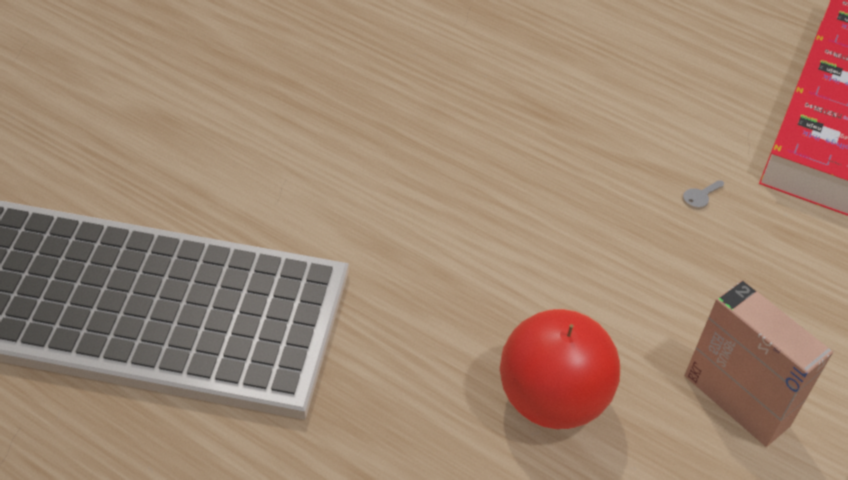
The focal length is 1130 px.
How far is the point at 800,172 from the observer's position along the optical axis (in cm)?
90.2

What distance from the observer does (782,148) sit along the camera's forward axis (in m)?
0.904

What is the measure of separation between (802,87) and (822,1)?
0.628 feet

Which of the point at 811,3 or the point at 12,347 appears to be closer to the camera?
the point at 12,347

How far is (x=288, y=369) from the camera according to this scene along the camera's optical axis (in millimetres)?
756

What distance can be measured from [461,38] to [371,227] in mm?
248

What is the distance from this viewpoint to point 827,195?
90.6 centimetres

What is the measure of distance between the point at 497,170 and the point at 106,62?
349mm

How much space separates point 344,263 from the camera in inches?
32.31

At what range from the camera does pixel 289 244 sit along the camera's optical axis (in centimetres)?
84.8

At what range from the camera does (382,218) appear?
87.2 centimetres

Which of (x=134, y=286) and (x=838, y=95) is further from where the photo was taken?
(x=838, y=95)

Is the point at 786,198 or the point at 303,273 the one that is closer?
the point at 303,273

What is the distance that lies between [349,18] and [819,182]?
1.425 ft

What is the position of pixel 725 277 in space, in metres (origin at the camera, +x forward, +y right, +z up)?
(0.856, 0.228, -0.028)

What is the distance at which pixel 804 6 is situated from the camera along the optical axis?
1.095 meters

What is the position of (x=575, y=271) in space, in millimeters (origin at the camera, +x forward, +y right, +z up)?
(850, 114, -24)

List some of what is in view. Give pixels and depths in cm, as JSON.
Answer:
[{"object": "box", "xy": [756, 362], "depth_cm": 72.5}, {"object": "key", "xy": [700, 196], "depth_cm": 90.7}]
